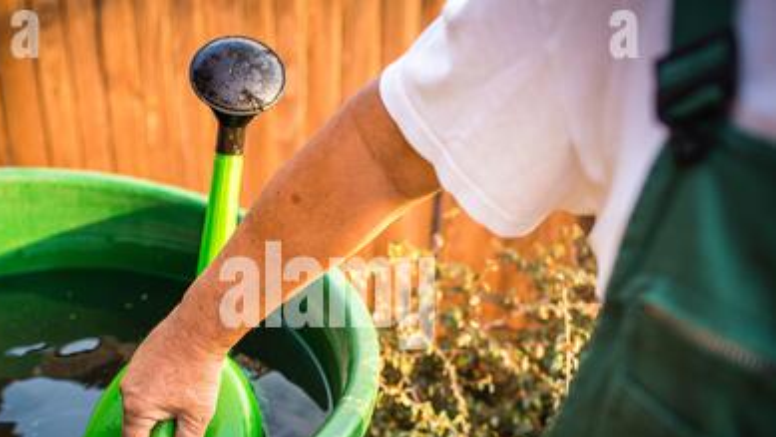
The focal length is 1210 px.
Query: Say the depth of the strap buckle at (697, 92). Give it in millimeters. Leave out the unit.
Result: 764
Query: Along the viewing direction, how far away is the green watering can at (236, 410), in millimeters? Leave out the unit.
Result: 1188
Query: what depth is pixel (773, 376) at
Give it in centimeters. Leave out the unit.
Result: 75.5
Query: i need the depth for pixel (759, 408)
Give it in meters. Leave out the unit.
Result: 0.761
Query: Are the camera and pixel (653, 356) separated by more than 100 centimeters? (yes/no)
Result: No
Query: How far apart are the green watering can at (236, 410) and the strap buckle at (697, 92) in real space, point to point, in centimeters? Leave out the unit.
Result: 58.1
